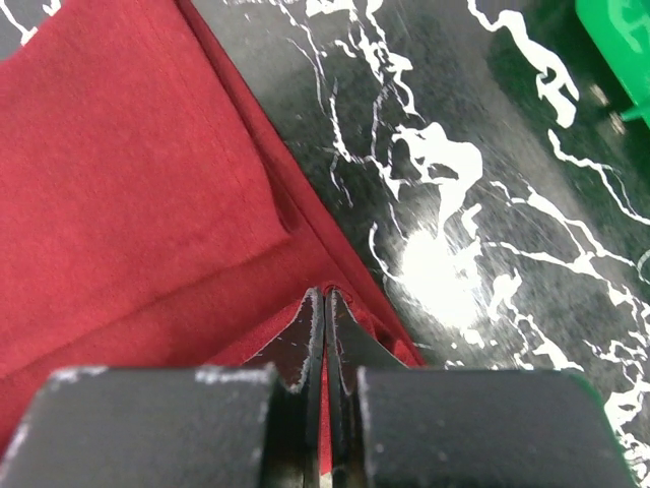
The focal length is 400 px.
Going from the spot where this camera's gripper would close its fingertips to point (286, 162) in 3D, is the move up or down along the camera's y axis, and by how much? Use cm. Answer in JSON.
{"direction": "up", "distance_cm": 5.7}

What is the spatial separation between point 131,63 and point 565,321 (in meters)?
0.224

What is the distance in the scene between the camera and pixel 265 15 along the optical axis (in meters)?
0.169

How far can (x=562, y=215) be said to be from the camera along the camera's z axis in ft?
0.554

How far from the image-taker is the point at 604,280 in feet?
0.562

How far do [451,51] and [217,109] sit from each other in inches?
4.01

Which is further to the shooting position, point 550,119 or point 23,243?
point 23,243

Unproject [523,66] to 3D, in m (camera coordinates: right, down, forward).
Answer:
(0.080, -0.075, 0.162)

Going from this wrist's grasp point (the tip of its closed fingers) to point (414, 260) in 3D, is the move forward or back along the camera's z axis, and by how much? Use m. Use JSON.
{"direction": "forward", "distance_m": 0.029}

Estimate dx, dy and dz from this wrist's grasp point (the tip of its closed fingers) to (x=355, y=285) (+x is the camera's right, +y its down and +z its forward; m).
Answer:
(0.014, -0.003, 0.031)

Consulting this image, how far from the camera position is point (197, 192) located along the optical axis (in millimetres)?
178

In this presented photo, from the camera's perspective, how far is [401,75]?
0.549 feet

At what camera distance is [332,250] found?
178mm

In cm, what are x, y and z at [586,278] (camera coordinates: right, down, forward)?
(11.2, 1.3, 17.2)

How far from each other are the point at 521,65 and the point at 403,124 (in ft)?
0.173

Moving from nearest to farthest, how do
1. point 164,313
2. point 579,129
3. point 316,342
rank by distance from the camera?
point 316,342, point 579,129, point 164,313

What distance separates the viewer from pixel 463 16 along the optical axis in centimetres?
16.2

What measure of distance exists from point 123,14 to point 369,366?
0.184 meters

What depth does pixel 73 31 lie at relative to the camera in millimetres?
174

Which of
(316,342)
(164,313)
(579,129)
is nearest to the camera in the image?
(316,342)

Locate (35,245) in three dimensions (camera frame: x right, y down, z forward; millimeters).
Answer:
(-143, -1, 192)

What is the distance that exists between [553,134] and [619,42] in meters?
0.037

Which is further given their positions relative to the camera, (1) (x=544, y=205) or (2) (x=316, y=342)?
(1) (x=544, y=205)

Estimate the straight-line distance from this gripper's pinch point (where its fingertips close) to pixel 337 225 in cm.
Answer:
4.3

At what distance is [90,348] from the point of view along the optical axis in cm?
19.6

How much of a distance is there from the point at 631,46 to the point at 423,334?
136mm
